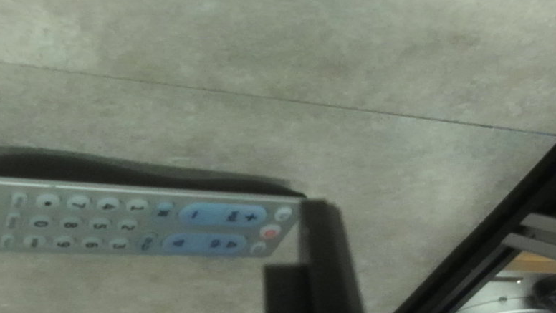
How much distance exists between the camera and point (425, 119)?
346mm

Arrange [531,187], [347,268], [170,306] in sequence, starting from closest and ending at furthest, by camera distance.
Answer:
1. [347,268]
2. [531,187]
3. [170,306]

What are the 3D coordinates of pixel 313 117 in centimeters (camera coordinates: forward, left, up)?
(33.2, -1.5, 1.6)

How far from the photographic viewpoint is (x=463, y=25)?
30.4 cm

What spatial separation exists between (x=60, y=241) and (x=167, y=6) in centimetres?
11.5

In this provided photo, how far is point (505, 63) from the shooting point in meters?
0.325

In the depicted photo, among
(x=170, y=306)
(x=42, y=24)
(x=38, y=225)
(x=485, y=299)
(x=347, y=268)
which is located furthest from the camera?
(x=485, y=299)

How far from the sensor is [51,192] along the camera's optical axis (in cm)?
29.9

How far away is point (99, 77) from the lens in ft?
0.962

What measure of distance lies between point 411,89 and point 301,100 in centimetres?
4.7

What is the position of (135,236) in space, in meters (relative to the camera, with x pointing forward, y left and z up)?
(0.335, 0.062, -0.035)

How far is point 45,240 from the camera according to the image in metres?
0.321

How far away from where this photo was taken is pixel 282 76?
309 millimetres

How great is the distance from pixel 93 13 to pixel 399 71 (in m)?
0.123

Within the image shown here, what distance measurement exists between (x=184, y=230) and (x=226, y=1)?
11.1 centimetres

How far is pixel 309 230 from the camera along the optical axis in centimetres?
13.7

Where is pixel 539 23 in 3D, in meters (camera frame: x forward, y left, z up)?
(0.309, -0.102, 0.052)

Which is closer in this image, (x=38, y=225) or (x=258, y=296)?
(x=38, y=225)

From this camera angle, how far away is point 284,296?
13.2cm

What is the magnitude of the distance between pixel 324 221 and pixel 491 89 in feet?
0.714

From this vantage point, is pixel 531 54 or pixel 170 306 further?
pixel 170 306

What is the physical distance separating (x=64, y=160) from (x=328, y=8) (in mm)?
126

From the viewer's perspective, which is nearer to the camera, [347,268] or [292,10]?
[347,268]
